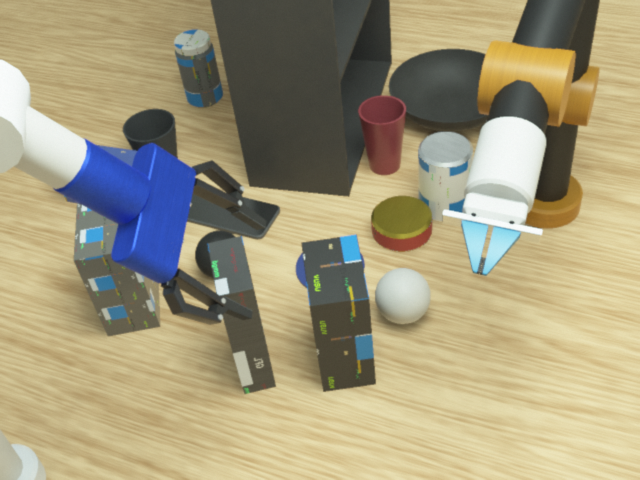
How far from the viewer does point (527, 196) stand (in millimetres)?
742

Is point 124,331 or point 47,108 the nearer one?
point 124,331

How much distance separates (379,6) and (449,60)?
0.148 metres

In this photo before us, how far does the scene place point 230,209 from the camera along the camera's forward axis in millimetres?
759

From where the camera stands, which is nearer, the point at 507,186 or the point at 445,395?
the point at 507,186

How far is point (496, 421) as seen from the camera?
955 mm

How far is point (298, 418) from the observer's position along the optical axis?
0.982 metres

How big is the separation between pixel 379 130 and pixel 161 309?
39.7 centimetres

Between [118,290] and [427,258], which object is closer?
[118,290]

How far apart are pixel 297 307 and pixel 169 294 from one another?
43.5 centimetres

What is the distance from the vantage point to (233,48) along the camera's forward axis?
3.591 feet

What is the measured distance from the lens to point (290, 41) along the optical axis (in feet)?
3.493

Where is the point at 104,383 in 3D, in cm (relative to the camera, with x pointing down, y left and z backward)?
(18.0, 27.1, -104.4)

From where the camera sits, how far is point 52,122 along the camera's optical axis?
59.9 cm

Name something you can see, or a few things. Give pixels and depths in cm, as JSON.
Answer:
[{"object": "jar", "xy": [198, 68], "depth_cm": 136.7}, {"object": "bowl", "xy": [441, 89], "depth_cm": 139.4}]

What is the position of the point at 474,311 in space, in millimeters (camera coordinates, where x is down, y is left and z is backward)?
(92, -198, -1068)

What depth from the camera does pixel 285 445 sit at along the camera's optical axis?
95.9cm

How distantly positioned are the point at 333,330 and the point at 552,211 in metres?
0.393
